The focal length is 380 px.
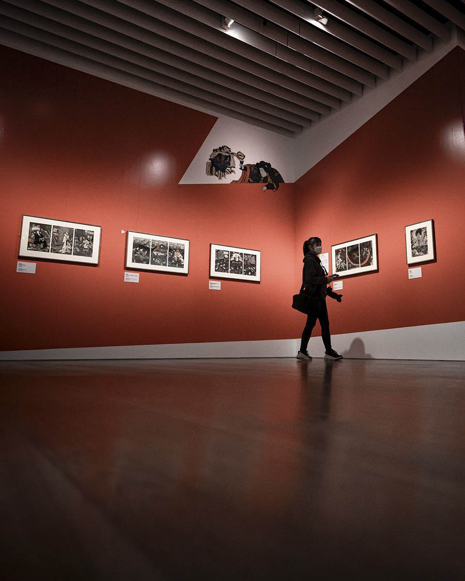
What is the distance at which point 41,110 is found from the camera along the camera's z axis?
6.11m

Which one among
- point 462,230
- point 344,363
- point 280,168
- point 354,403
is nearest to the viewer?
point 354,403

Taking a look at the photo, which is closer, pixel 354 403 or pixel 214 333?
pixel 354 403

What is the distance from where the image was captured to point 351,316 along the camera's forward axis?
696 centimetres

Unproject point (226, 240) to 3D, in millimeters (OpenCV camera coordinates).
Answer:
(-129, -999, 7625)

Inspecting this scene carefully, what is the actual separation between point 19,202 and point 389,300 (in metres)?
6.04

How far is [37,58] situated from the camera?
6172mm

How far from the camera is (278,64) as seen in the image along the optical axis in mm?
6863

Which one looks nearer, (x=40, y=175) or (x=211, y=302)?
(x=40, y=175)

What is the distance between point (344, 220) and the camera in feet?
24.4

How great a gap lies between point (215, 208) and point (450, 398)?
682 centimetres

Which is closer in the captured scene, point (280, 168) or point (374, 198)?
point (374, 198)

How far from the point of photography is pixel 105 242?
20.9 ft

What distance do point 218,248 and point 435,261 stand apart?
3.77 m

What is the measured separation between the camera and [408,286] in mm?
6102

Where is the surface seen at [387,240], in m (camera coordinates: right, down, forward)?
(2.65, -0.85, 6.54)

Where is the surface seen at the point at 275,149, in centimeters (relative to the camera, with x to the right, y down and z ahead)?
(96, -316, 858)

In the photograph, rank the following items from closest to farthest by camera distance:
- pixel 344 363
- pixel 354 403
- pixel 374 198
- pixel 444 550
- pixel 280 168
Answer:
1. pixel 444 550
2. pixel 354 403
3. pixel 344 363
4. pixel 374 198
5. pixel 280 168

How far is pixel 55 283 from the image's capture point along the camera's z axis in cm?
586

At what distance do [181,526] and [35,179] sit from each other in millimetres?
6699

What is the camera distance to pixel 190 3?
5672 mm

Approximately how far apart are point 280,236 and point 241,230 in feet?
3.20

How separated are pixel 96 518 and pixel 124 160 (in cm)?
717
